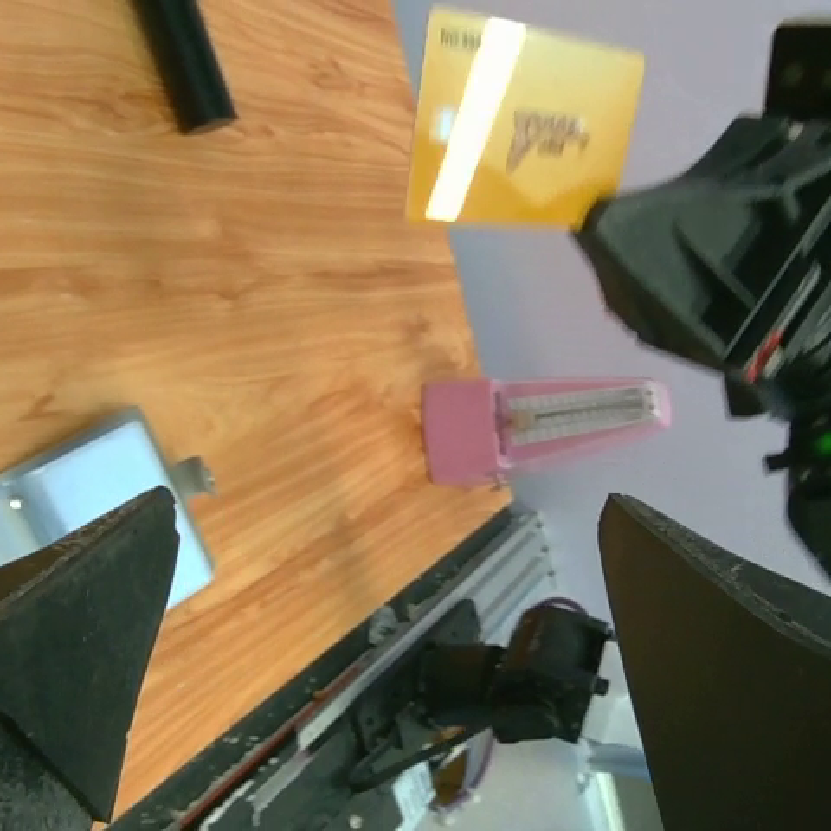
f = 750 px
how far left-right is the tan credit card at x=530, y=90 relative to the hand
[A] 4 cm to the right
[B] 4 cm to the left
[A]
If the gripper moves 5.1 cm in the direction it points, is it still short of the tan credit card at x=530, y=90, or not?
[A] Yes
[B] No
[A]
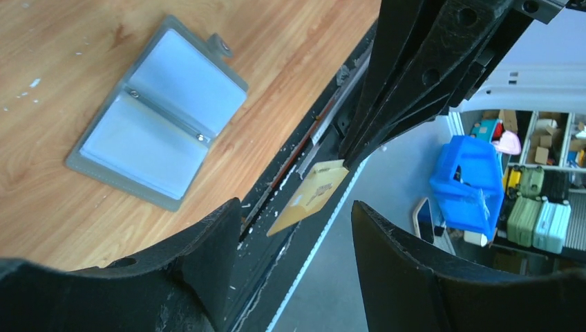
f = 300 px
how far left-right is the tan credit card at x=326, y=176 relative to the hand
Use centimetres. Round it.
2 cm to the right
If the gripper moves 7 cm in the direction it points, is it still short of the card holder at x=175, y=98, or not?
[A] Yes
[B] No
[A]
